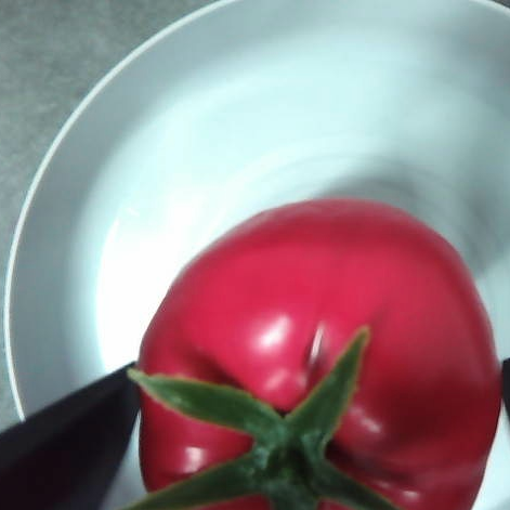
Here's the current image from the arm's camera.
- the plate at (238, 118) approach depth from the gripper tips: 4.1 centimeters.
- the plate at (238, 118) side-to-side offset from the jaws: 2.5 centimeters left.
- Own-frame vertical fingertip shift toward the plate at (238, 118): Up.
